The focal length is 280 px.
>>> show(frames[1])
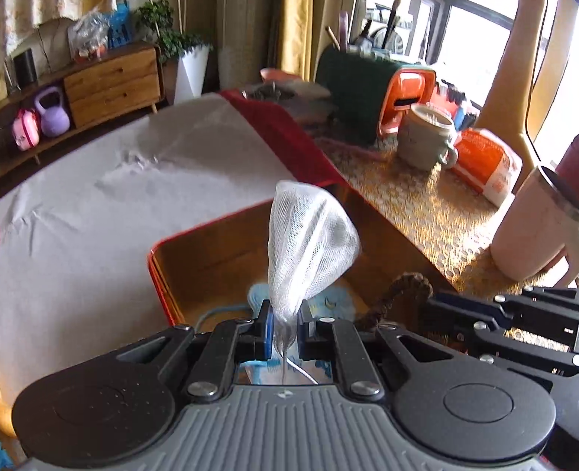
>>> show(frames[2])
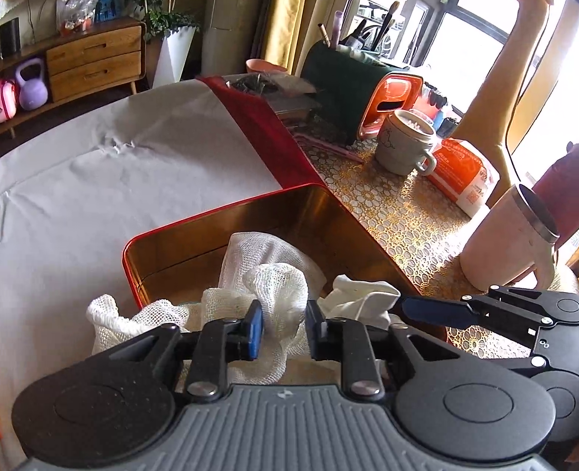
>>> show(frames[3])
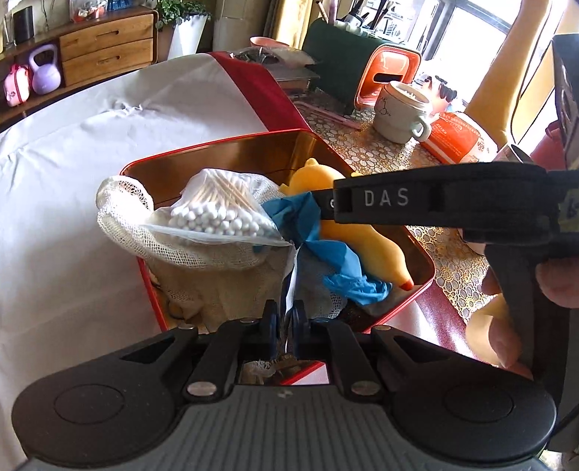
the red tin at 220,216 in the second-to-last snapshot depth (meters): 0.203
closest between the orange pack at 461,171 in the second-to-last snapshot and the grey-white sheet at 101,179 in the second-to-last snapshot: grey-white sheet
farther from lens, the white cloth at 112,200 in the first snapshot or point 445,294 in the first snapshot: white cloth at 112,200 in the first snapshot
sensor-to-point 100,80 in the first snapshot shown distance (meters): 0.943
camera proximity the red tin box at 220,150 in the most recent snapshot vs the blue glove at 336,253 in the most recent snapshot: blue glove
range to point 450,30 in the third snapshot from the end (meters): 1.746
